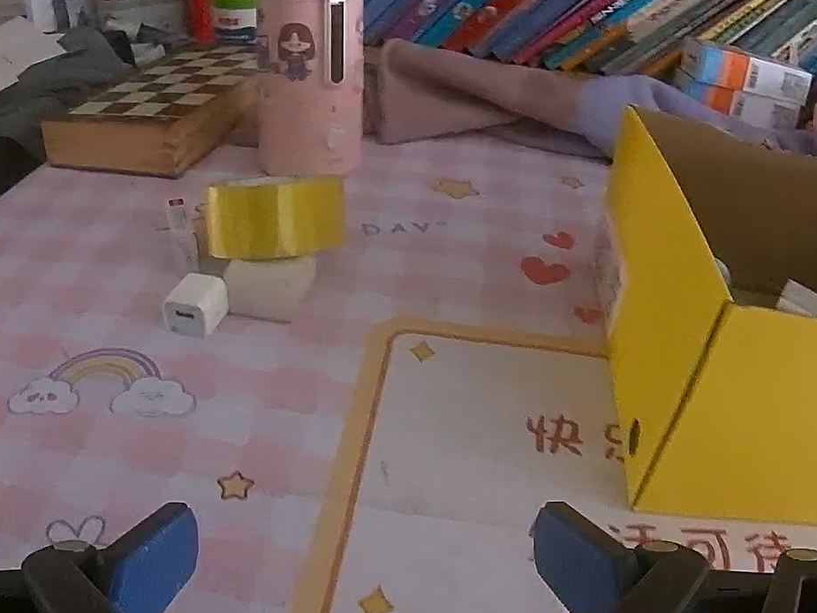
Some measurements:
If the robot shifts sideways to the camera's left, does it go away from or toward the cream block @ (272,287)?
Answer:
toward
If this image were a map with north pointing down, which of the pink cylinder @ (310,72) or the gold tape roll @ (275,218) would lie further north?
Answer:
the gold tape roll
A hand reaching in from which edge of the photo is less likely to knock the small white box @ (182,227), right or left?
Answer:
right
